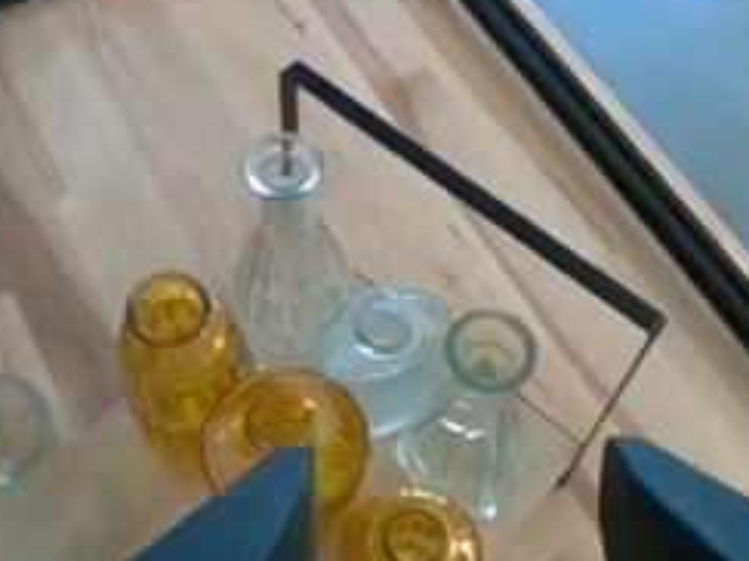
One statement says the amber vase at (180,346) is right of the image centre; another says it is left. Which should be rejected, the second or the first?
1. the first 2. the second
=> 1.
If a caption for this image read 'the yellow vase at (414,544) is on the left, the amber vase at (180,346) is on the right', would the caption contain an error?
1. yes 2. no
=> 1.
